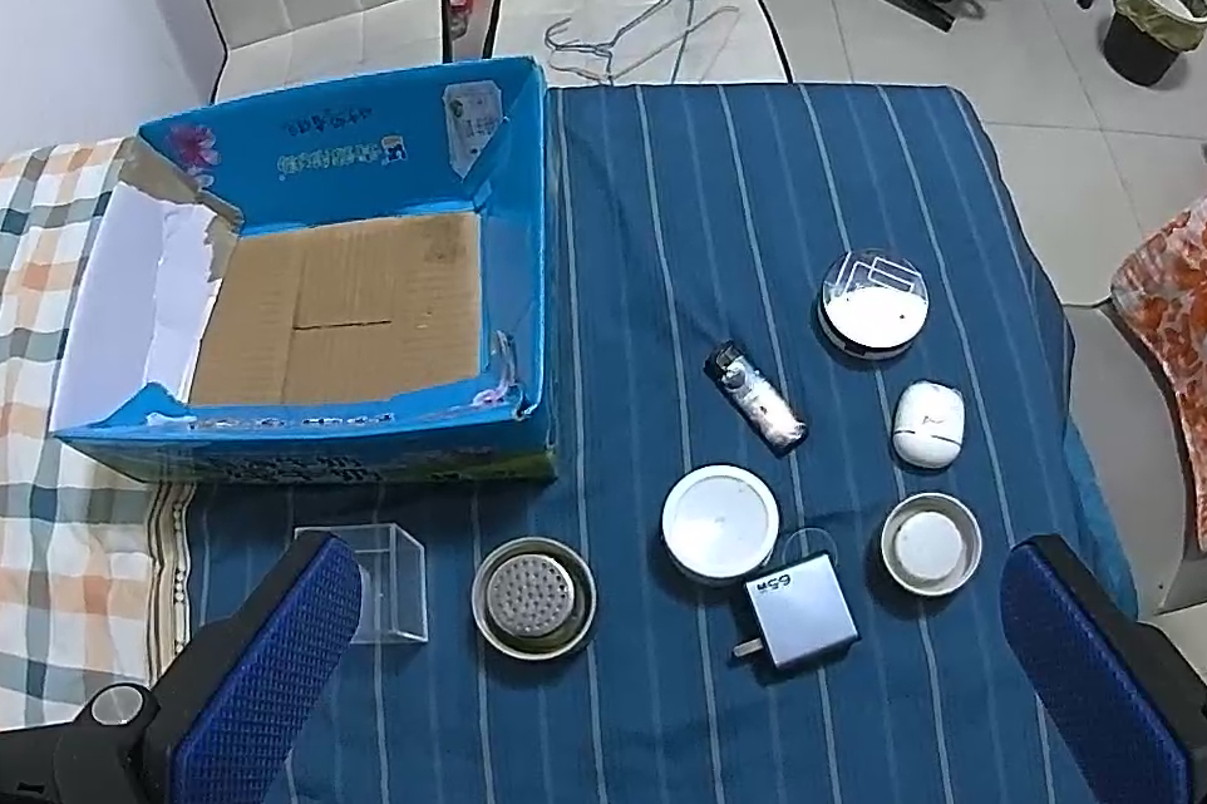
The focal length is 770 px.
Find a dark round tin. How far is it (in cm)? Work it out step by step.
Location: (873, 302)
Opposite edges: (822, 286), (923, 324)
Span in pixels = √((923 - 822)² + (324 - 286)²) = 108 px
Real span ≈ 7.4 cm
Depth = focal length × real span / span in pixels = 770 × 7.4 / 108 = 52.8 cm
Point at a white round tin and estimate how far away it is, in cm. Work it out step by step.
Location: (720, 519)
Opposite edges: (711, 465), (728, 583)
Span in pixels = √((728 - 711)² + (583 - 465)²) = 119 px
Real span ≈ 7.0 cm
Depth = focal length × real span / span in pixels = 770 × 7.0 / 119 = 45.3 cm
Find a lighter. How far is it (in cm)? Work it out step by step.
Location: (758, 398)
Opposite edges: (715, 350), (796, 446)
Span in pixels = √((796 - 715)² + (446 - 350)²) = 126 px
Real span ≈ 8.2 cm
Depth = focal length × real span / span in pixels = 770 × 8.2 / 126 = 50.1 cm
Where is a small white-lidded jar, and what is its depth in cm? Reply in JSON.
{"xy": [927, 543], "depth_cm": 43.7}
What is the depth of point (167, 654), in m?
0.404
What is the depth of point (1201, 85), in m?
1.494
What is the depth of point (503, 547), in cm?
41.6
